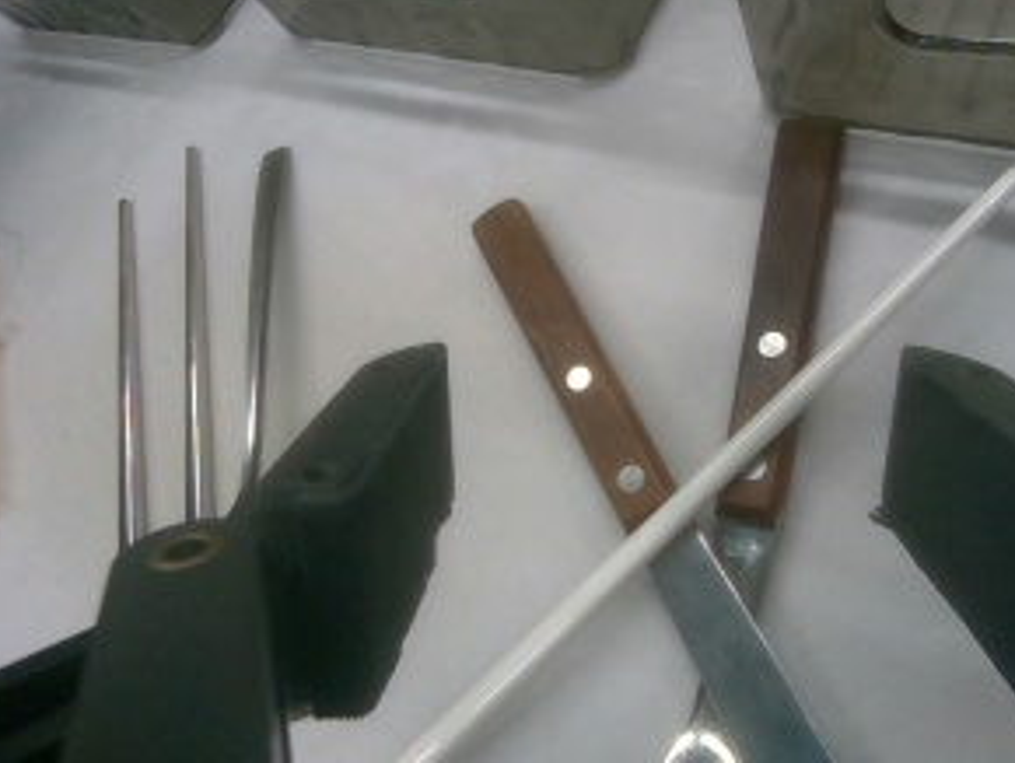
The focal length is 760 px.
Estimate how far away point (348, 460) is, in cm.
7.3
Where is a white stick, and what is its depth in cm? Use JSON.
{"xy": [775, 418], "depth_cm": 15.6}
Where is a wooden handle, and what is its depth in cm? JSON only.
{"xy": [621, 449], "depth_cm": 16.4}
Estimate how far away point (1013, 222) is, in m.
0.17
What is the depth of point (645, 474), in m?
0.16
